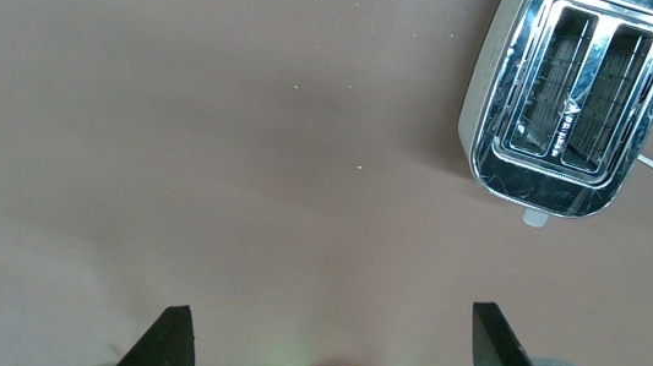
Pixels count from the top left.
Along the approach direction, how far is the toaster at x=578, y=115 past the fingertips?
1: 92.1 cm
2: 15.7 cm
3: 51.1 cm
4: 28.3 cm
4
What lateral offset separates the toaster at x=578, y=115 from the gripper's fingertips?
1: 21.4 cm to the left
2: 21.4 cm to the right
2
Seen from my wrist camera, is the toaster at x=578, y=115 above or below my line, and how far?
1: 5.0 cm up
2: 5.0 cm down
1
